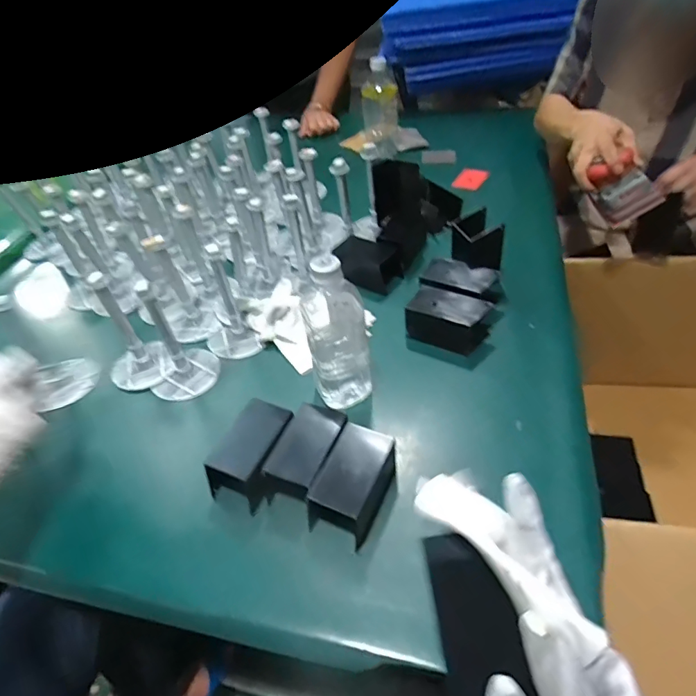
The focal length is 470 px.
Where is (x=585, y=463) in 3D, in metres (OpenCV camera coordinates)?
(0.262, 0.127, 0.515)

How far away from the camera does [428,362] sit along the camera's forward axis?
0.631 m

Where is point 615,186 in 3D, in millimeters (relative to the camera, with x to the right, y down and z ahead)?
(405, -245, 707)

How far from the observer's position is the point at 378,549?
451 mm

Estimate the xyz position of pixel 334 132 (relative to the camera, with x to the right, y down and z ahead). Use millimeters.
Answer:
(-37, -583, 1265)

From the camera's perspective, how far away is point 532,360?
2.024 feet

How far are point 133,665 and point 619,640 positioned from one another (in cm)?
78.7

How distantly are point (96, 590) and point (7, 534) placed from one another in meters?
0.121

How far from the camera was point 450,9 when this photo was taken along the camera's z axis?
112.4 cm

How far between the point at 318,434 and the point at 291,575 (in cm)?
13.8

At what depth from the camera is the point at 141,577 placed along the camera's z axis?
0.469 metres

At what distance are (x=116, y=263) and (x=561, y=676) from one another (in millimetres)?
847

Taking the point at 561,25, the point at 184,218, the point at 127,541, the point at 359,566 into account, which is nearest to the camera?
the point at 359,566

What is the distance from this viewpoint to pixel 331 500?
0.436 metres

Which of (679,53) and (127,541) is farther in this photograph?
(679,53)

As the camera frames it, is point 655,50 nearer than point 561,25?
Yes

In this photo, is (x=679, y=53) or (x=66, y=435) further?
(x=679, y=53)

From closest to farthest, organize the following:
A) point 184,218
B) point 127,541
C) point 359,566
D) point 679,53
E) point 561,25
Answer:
point 359,566, point 127,541, point 184,218, point 679,53, point 561,25

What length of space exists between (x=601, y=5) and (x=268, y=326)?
75.4 centimetres

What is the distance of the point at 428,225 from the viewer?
0.824 meters

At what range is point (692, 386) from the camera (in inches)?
32.51

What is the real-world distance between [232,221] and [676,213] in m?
0.688

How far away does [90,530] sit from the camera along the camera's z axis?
50.1 cm
